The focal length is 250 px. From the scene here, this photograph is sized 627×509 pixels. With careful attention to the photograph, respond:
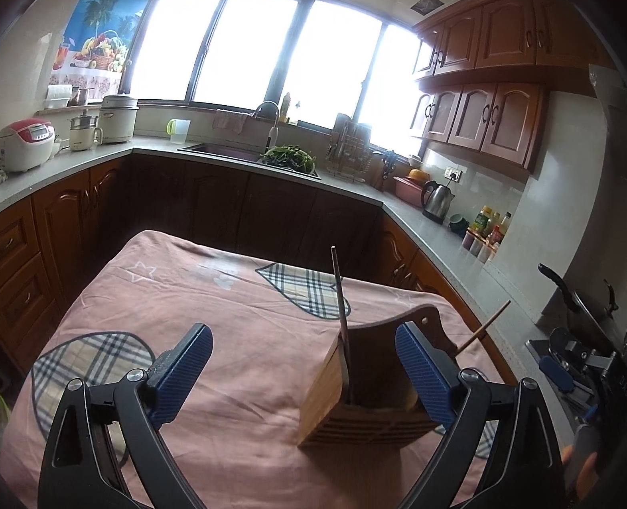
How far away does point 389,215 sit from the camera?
3.891 ft

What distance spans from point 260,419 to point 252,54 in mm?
2151

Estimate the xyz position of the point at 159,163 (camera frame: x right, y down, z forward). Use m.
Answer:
(-0.815, -0.492, 1.061)

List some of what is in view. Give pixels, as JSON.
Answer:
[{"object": "holder", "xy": [365, 398]}]

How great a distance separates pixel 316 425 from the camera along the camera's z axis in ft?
0.605

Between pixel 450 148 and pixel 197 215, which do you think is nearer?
pixel 197 215

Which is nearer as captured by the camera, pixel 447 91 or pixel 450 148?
pixel 447 91

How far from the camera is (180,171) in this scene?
3.620ft

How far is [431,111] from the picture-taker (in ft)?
4.322

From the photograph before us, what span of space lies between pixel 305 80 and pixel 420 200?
1.242 metres

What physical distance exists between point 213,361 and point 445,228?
4.495 feet

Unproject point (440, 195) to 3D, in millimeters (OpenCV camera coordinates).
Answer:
(770, -357, 1313)

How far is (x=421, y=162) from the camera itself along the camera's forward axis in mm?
1898

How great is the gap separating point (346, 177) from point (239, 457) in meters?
1.621

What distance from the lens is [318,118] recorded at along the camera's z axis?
170.5 cm

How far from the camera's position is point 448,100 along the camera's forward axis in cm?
115.1

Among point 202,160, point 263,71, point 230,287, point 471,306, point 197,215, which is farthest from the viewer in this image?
point 263,71

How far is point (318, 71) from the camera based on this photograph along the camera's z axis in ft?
5.027
